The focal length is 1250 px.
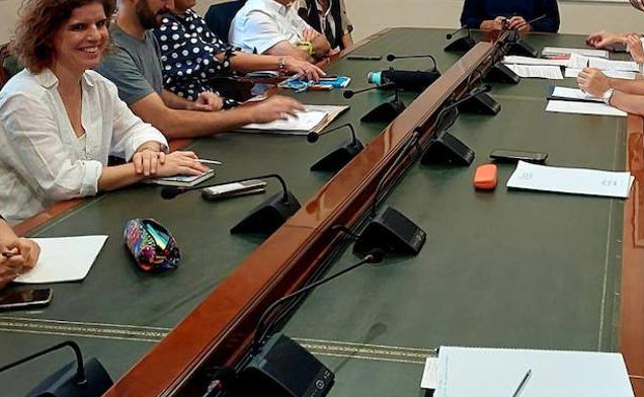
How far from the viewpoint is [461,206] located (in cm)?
299

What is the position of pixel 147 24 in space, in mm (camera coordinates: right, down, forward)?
(-611, -607, 4354)

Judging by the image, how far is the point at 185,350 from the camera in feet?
6.15

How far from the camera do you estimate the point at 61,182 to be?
3.10 m

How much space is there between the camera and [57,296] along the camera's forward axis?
2.35 metres

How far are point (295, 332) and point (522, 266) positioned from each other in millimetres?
609

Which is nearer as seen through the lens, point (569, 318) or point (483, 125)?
point (569, 318)

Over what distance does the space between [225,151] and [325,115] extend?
1.83 feet

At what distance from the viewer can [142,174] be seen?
10.6 feet

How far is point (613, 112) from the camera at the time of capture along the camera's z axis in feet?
14.5

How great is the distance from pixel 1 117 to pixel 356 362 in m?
1.58

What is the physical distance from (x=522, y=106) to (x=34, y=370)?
2.83 m

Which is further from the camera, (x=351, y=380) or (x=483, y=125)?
(x=483, y=125)

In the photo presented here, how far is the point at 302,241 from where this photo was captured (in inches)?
96.1

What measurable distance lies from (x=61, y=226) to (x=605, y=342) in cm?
131

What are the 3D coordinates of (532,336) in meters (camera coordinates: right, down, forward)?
(0.35, 0.23, 2.10)

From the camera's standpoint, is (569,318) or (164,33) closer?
(569,318)

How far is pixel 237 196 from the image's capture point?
3.06 meters

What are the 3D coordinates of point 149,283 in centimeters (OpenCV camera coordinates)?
(-33, 16, 241)

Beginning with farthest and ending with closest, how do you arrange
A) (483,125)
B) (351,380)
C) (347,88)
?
(347,88) > (483,125) > (351,380)

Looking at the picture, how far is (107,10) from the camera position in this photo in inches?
137

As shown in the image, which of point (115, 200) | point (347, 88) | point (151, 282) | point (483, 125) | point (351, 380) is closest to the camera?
point (351, 380)

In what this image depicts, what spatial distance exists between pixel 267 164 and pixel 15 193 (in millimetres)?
672
